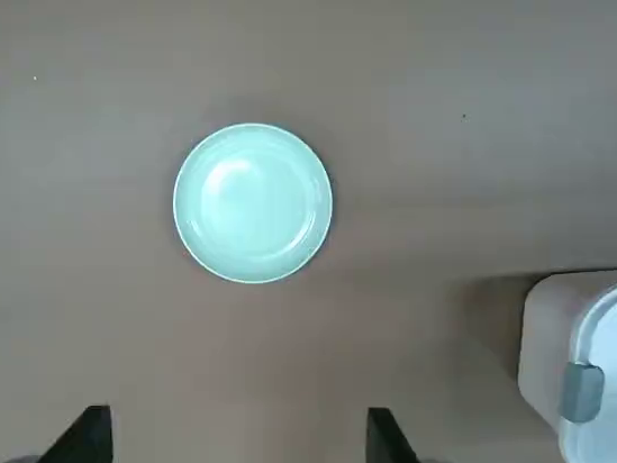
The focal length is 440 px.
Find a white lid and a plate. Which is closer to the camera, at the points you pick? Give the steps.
White lid: pixel (591, 445), depth ~ 48.1 cm
Plate: pixel (252, 193), depth ~ 55.6 cm
Compare the depths: 48.1 < 55.6
Answer: white lid
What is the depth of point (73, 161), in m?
0.558
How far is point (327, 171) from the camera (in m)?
0.561
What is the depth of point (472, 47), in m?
0.529
